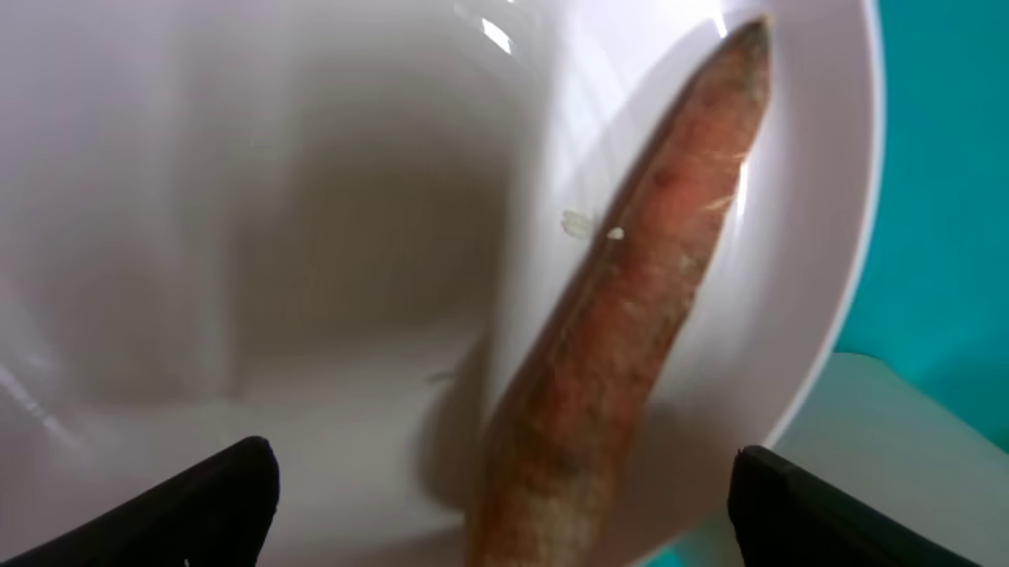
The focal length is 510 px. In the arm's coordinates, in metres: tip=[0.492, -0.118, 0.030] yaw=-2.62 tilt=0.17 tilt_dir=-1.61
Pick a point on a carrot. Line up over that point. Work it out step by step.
Carrot: pixel (565, 419)
Going straight down, the gripper lands at: (497, 431)
Error right in the picture: about 0.013 m
Error up in the picture: about 0.006 m
Picture right, in the arm's axes = (cos(yaw), sin(yaw)) = (cos(-2.62), sin(-2.62)) = (-0.867, -0.498)
Picture up, in the arm's axes = (-sin(yaw), cos(yaw)) = (0.498, -0.867)
Move = error right * picture right + error up * picture up = 0.013 * (-0.867, -0.498) + 0.006 * (0.498, -0.867) = (-0.008, -0.012) m
Target = tip + move = (0.492, -0.118) + (-0.008, -0.012) = (0.484, -0.130) m
Distance to move = sqrt((-0.008)^2 + (-0.012)^2) = 0.014 m
Lined up before moving (within 0.02 m)? 0.014 < 0.02, so yes
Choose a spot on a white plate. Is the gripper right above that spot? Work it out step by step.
White plate: pixel (286, 163)
Going straight down, the gripper lands at: (497, 431)
Error right in the picture: about -0.040 m
Error up in the picture: about 0.053 m
Picture right, in the arm's axes = (cos(yaw), sin(yaw)) = (cos(-2.62), sin(-2.62)) = (-0.867, -0.498)
Picture up, in the arm's axes = (-sin(yaw), cos(yaw)) = (0.498, -0.867)
Move = error right * picture right + error up * picture up = -0.040 * (-0.867, -0.498) + 0.053 * (0.498, -0.867) = (0.061, -0.026) m
Target = tip + move = (0.492, -0.118) + (0.061, -0.026) = (0.553, -0.144) m
Distance to move = sqrt(0.061^2 + (-0.026)^2) = 0.066 m
Lined up (within 0.02 m)? 0.066 >= 0.02, so no
